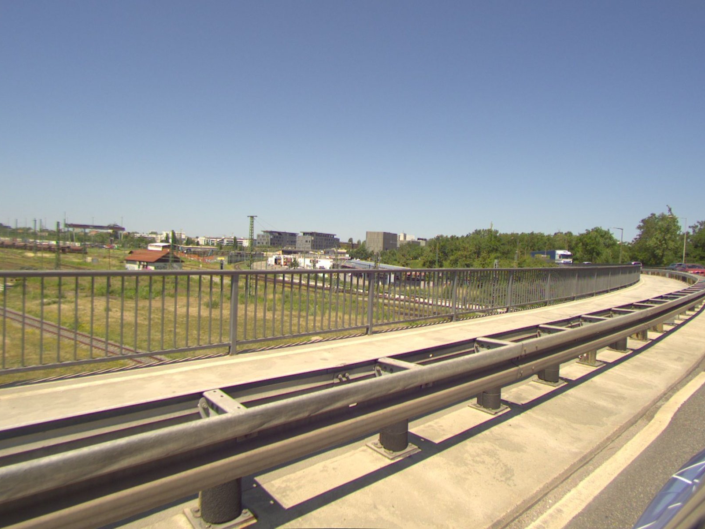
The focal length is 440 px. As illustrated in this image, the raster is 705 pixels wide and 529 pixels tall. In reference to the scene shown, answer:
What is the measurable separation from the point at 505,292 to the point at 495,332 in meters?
2.69

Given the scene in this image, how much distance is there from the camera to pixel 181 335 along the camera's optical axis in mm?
43753

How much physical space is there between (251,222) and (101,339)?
114ft

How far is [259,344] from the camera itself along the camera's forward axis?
41377 millimetres

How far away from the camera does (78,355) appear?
34754mm

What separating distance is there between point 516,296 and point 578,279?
4.53 m

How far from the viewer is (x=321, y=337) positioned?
43920mm

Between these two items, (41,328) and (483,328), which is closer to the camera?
(483,328)

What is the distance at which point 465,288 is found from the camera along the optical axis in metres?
8.80

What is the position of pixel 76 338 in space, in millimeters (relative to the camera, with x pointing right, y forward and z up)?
(-27321, 42275, -7029)

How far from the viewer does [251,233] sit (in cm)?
7339

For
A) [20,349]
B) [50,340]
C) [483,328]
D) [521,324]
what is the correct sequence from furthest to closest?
[50,340], [20,349], [521,324], [483,328]

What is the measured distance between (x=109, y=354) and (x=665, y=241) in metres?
86.8

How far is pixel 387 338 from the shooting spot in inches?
1846

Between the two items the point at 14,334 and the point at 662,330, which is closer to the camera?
the point at 662,330

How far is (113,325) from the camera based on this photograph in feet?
156

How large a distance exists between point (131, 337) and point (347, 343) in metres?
21.4

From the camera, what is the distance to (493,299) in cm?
948

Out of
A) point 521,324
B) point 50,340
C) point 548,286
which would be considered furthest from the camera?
point 50,340

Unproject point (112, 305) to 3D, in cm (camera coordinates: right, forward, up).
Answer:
(-3426, 6106, -564)

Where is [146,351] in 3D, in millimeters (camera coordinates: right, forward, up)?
(-18378, 38264, -7426)

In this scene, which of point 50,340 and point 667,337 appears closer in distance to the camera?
point 667,337

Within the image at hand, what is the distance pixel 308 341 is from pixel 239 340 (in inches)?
273
